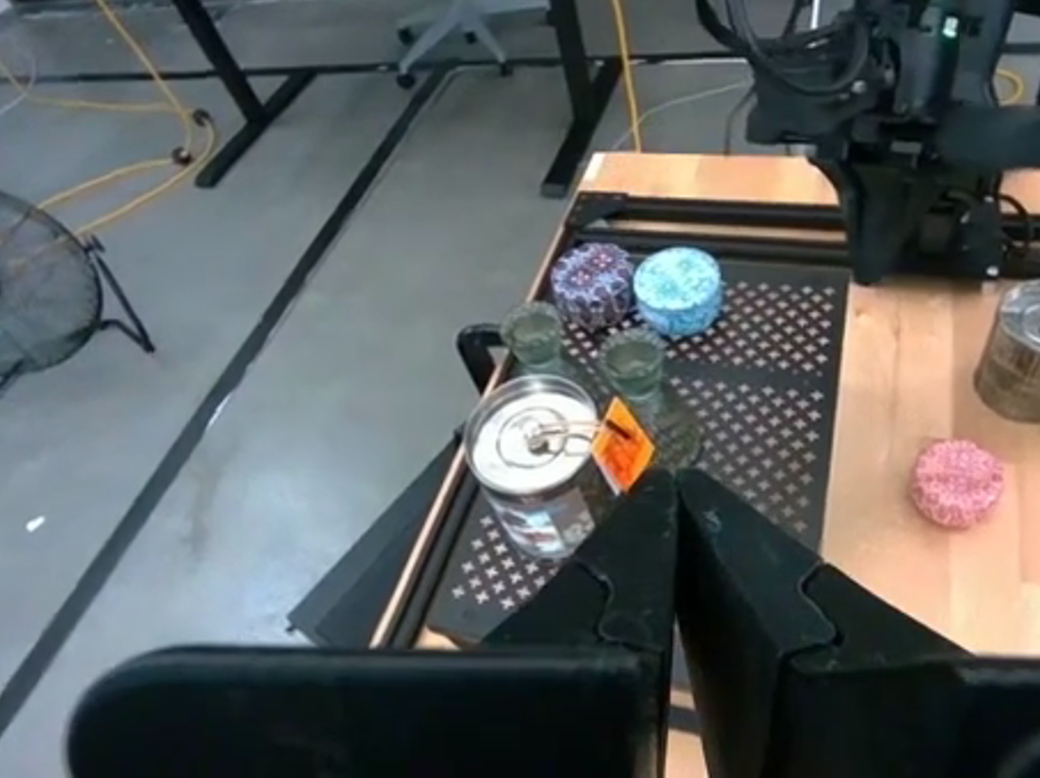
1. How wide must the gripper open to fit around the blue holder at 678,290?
approx. 6.1 cm
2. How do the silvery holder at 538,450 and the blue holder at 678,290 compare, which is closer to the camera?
the silvery holder
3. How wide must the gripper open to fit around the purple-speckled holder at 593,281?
approx. 5.7 cm
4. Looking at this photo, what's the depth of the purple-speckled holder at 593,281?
approx. 54.2 cm
